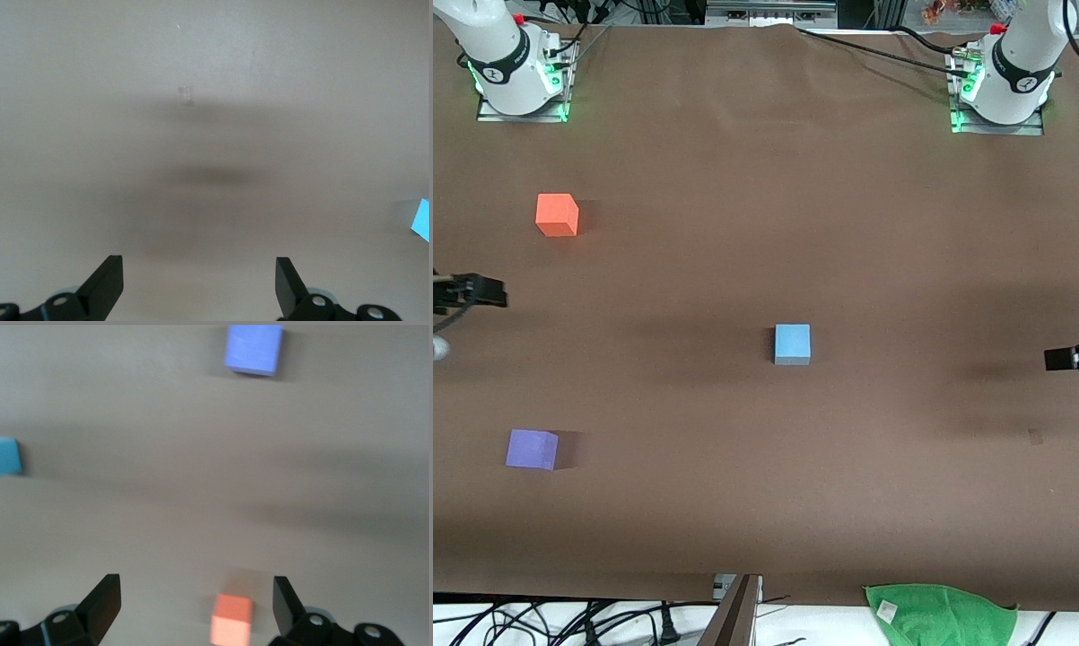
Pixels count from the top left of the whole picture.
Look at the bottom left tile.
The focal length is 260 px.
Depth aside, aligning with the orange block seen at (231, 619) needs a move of 1.6 inches right and 7.9 inches down.
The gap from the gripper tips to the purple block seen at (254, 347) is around 10.6 inches.
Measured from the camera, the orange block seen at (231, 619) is 17.4 inches away.
